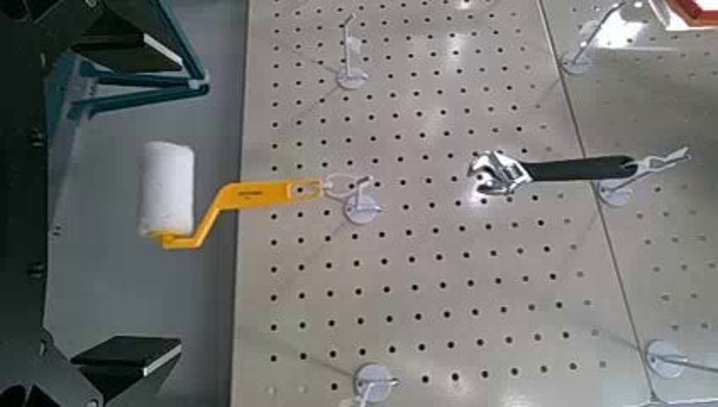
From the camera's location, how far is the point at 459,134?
1.413 ft

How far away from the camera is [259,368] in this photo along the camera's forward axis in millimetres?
351

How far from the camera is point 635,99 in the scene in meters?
0.44

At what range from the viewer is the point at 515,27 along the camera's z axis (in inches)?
18.92

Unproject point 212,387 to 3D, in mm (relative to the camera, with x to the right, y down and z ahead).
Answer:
(-153, 188, 376)

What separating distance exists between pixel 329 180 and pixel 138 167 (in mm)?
253

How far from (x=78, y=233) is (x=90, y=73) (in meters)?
0.20

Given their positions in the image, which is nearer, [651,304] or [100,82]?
[100,82]

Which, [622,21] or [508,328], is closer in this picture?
[508,328]

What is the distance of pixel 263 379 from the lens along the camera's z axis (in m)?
0.35

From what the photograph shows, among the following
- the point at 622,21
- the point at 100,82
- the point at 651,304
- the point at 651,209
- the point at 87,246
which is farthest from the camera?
the point at 622,21

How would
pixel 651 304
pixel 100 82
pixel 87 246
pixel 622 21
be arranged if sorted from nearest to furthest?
pixel 100 82 → pixel 651 304 → pixel 87 246 → pixel 622 21

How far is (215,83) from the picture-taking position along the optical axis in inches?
19.72

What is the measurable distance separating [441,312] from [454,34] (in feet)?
1.16

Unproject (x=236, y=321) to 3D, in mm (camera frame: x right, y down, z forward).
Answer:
(-125, 116, 366)

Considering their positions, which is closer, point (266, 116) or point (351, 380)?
point (351, 380)

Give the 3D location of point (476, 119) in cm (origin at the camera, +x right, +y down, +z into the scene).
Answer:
(13.9, -10.3, 43.7)

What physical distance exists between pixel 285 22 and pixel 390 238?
0.33 metres

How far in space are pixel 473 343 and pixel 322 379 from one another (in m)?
0.15

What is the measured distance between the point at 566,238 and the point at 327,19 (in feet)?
1.32

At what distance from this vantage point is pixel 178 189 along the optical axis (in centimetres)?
30.5

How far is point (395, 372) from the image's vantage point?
0.35 m

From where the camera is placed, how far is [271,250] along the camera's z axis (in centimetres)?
38.9
